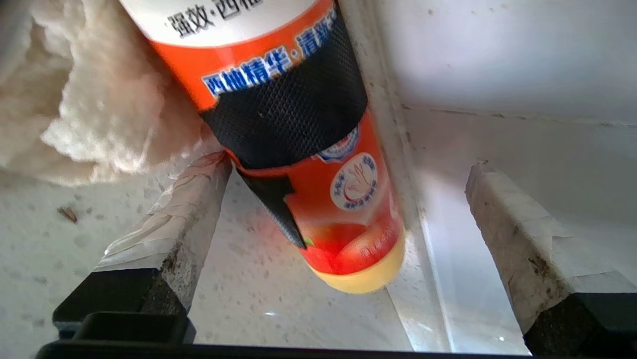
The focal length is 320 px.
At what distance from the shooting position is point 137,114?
0.088 m

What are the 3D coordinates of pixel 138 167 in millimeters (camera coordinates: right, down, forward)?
(-52, -4, 92)

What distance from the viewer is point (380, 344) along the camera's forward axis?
0.291 metres

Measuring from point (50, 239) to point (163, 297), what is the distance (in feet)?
0.162

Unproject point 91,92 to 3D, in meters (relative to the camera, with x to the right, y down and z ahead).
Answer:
(-0.059, -0.023, 0.082)

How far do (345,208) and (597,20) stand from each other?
0.091m

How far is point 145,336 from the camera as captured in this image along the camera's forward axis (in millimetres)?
62

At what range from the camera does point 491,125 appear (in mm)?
131

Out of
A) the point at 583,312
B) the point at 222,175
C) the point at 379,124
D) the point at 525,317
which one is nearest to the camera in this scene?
the point at 583,312

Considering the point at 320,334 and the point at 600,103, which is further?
the point at 320,334

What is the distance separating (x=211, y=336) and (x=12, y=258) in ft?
0.280

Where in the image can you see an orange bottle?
(318, 164)

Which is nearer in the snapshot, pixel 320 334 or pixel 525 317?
pixel 525 317

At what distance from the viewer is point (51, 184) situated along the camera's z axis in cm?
9.3

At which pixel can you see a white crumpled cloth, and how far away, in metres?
(90, 110), 0.082 metres

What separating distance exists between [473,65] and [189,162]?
0.362ft

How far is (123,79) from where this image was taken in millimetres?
86

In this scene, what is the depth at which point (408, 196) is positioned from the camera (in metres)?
0.183

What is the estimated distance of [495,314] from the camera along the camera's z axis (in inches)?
9.67
